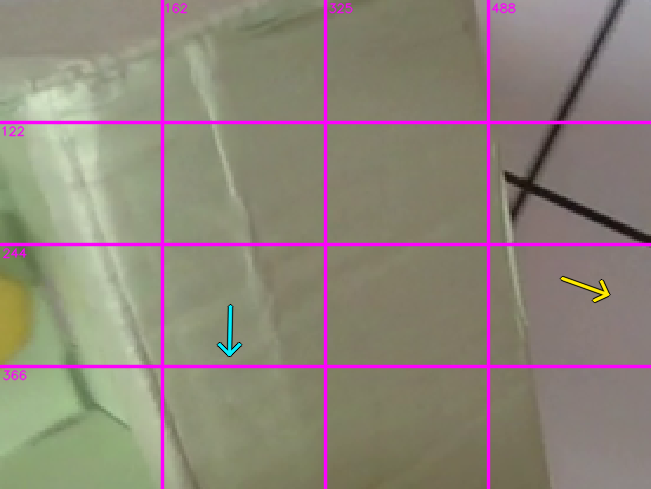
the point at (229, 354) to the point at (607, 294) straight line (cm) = 25
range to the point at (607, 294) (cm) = 30
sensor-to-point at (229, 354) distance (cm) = 7
